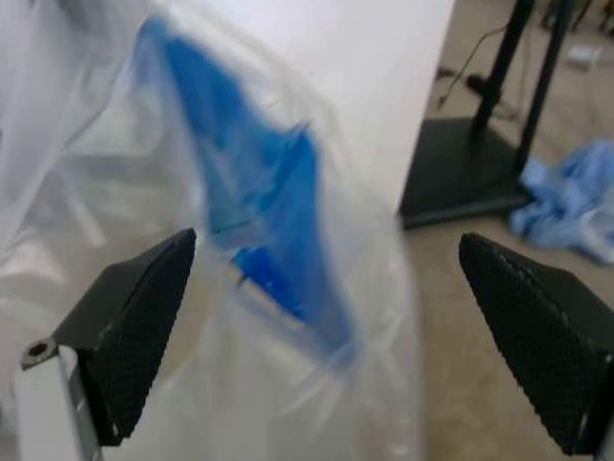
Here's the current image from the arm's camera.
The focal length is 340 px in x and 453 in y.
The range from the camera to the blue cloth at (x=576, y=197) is 46.6 in.
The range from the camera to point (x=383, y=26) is 19.4 in.
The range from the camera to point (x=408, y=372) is 30.5 in.
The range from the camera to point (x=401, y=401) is 28.7 in.
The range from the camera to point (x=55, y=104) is 9.9 in.
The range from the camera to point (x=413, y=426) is 27.5 in.
